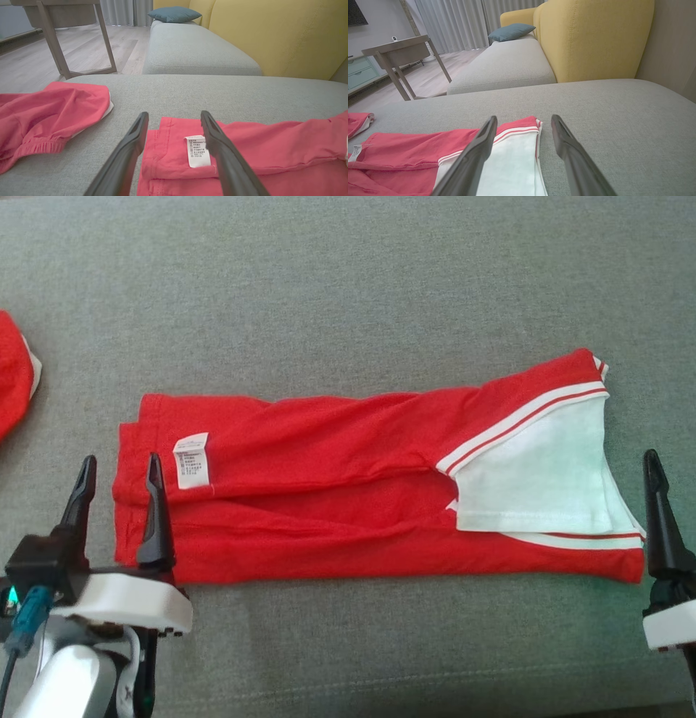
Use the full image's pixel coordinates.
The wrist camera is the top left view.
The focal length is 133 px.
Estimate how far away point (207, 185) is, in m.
0.148
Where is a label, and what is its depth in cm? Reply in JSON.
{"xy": [198, 150], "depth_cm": 16.1}
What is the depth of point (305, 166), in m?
0.164
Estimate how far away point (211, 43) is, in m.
0.766
